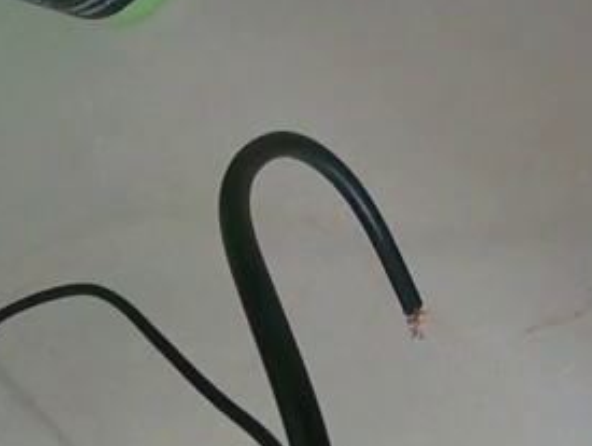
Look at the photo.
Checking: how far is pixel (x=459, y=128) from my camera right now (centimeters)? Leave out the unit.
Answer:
20.3
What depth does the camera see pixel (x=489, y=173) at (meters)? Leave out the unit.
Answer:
0.199
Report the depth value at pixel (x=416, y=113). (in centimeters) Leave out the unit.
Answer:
20.8
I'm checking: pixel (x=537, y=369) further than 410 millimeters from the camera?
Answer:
no
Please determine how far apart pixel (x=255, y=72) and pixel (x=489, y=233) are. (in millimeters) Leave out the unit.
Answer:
77
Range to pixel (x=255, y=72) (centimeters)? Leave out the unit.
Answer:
23.1
